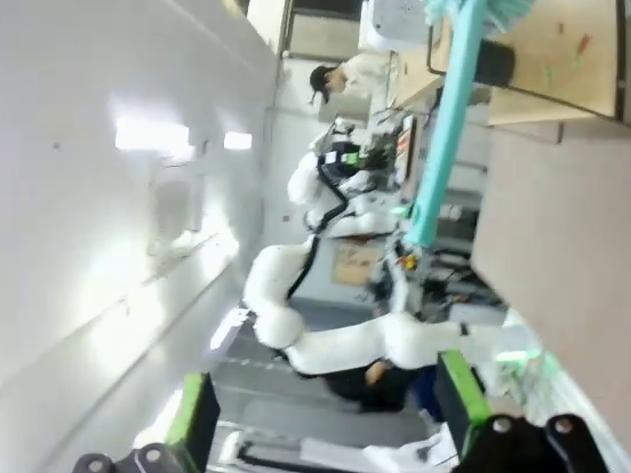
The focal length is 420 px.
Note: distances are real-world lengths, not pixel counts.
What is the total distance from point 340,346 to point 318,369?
0.09 meters

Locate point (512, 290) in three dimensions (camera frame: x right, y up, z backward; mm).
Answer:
(489, -132, -947)

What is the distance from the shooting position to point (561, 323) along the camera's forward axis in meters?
0.69

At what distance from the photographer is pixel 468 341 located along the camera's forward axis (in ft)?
3.29

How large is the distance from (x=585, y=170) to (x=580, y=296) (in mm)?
228

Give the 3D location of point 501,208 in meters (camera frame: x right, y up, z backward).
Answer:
(0.521, 0.080, -1.089)

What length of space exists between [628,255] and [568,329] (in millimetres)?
202

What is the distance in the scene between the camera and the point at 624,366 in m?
0.47

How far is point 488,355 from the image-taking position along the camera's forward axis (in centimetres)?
97.7

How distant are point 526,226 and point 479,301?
1.62 m

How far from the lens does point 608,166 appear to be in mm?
573

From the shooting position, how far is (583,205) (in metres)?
0.65

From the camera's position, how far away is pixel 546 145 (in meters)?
0.81

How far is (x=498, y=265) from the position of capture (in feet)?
3.51
